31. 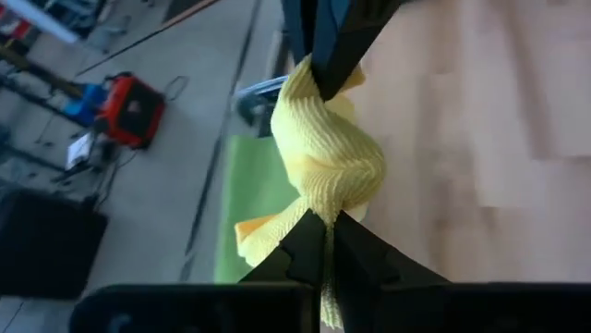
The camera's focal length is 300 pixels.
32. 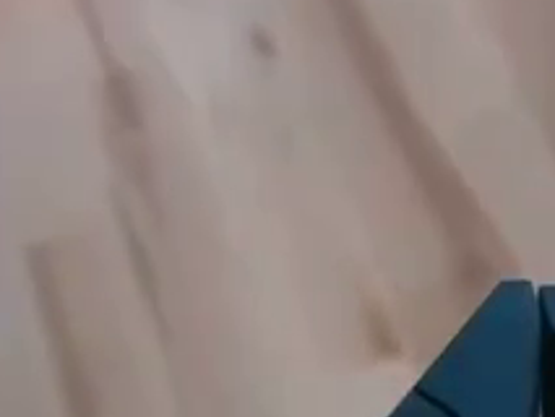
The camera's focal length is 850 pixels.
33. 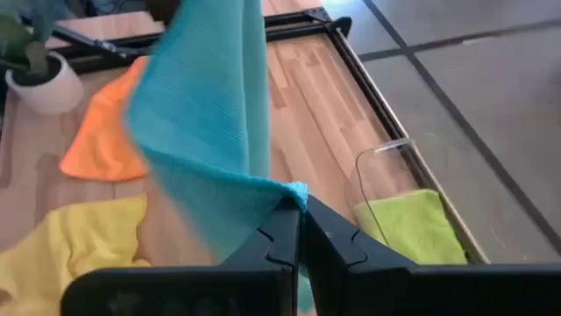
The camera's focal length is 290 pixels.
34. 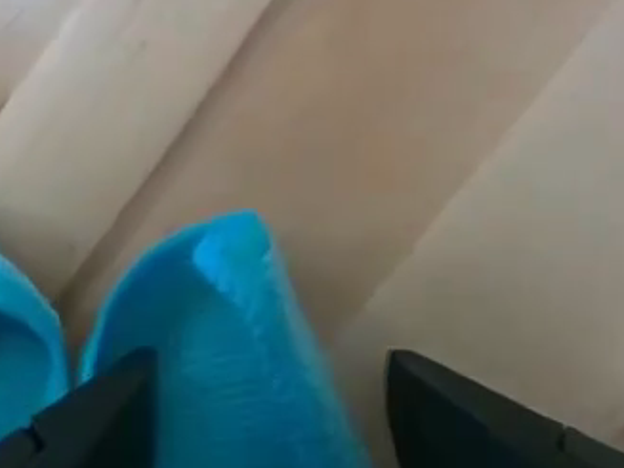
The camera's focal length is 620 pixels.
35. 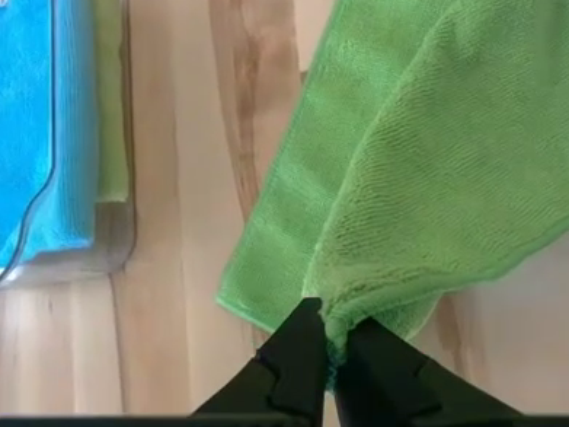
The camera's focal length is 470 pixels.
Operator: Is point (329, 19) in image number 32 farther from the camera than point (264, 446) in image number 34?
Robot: Yes.
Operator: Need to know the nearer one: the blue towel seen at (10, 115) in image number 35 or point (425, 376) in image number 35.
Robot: Point (425, 376) in image number 35.
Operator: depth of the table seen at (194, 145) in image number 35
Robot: About 0.31m.
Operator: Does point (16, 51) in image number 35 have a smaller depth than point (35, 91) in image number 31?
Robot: Yes.
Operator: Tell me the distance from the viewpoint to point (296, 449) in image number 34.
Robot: About 0.10m.
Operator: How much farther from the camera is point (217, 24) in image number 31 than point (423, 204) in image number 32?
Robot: 2.34m.
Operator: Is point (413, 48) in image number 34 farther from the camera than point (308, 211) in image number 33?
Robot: Yes.
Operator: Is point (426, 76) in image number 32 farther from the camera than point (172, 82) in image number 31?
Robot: No.
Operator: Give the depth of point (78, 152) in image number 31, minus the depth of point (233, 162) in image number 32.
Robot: 2.33m.
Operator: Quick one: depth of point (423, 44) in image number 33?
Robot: About 2.11m.
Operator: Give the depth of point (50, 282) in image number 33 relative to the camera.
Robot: About 0.40m.
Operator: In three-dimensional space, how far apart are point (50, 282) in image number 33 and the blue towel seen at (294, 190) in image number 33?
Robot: About 0.48m.
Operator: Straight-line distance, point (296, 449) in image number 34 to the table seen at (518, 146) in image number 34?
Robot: About 0.07m.
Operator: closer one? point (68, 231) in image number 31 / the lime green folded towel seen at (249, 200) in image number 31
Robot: The lime green folded towel seen at (249, 200) in image number 31.
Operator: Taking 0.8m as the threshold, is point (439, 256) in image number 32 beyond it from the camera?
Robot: No.
